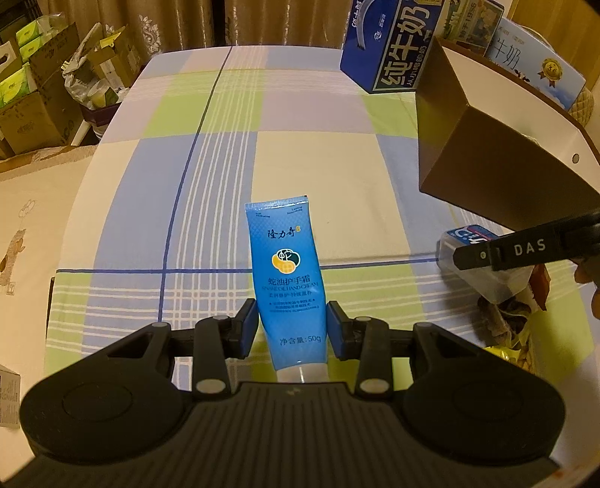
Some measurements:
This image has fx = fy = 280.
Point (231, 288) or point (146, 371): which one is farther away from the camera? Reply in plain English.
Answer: Between point (231, 288) and point (146, 371), the object deeper in the scene is point (231, 288).
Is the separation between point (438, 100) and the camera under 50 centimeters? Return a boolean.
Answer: True
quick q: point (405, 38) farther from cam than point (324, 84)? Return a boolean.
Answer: False
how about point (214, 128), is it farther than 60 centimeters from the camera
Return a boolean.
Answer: False
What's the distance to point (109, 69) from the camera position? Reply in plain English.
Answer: Point (109, 69) appears at a camera distance of 63.8 centimeters.
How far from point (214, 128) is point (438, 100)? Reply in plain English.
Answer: The direct distance between point (438, 100) and point (214, 128) works out to 27.2 centimeters.
